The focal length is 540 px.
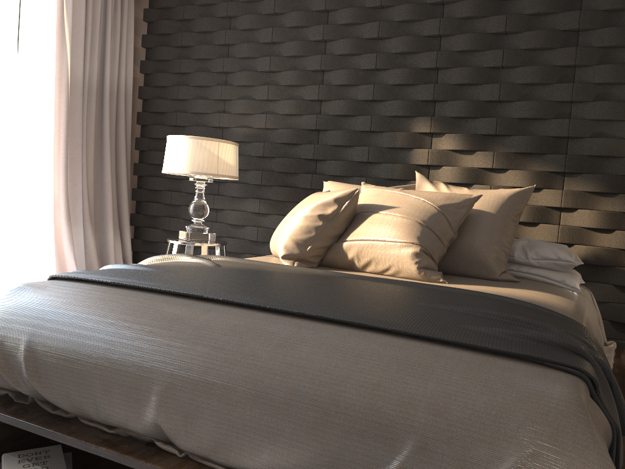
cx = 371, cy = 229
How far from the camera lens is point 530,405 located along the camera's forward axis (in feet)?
3.63

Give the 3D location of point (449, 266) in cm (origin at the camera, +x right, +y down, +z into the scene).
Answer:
(37, 18, 252)

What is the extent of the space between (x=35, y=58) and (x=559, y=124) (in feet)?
10.7

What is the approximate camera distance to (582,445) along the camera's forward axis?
104 centimetres

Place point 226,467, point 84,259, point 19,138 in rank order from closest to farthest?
point 226,467 < point 19,138 < point 84,259

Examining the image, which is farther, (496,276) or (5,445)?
(496,276)

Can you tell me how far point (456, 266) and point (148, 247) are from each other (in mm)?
2749

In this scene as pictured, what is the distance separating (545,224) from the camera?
3065 mm

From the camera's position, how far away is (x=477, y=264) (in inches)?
97.1

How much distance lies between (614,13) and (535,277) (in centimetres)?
155

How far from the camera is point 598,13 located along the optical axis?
2.95 m

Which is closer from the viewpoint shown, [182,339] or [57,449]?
[182,339]

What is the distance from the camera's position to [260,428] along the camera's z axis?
121 centimetres

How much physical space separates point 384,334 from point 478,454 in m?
0.41

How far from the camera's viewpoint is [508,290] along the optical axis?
218 centimetres

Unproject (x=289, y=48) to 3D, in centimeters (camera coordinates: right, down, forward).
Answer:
(-56, -124, 368)

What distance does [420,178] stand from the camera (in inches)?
112

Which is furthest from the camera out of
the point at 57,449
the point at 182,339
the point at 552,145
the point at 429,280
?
the point at 552,145

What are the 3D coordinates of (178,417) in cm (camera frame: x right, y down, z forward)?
(-47, 45, 129)

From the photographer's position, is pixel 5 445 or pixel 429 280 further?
pixel 429 280

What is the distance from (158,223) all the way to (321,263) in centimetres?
222

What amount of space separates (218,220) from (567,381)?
126 inches

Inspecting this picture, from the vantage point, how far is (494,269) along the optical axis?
96.3 inches
